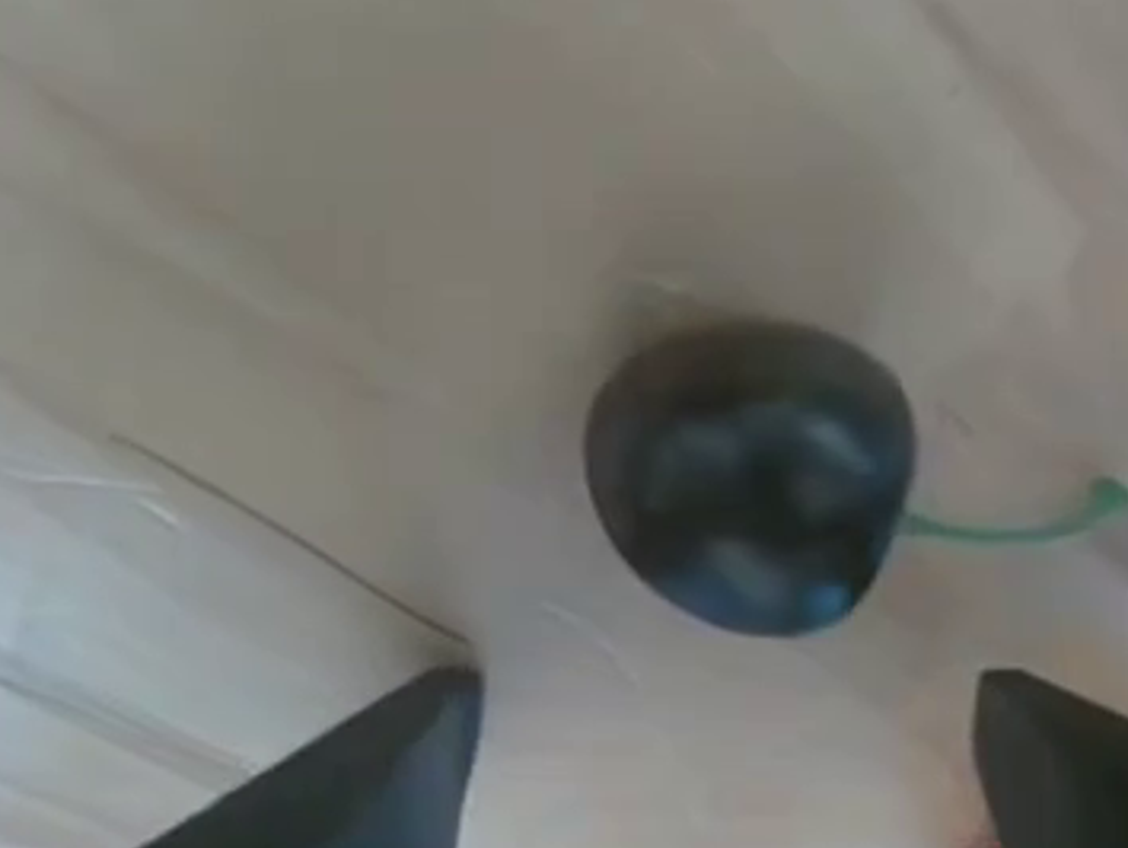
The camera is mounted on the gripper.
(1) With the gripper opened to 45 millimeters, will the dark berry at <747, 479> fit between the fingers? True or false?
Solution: true
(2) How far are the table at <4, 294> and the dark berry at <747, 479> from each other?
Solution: about 60 millimeters
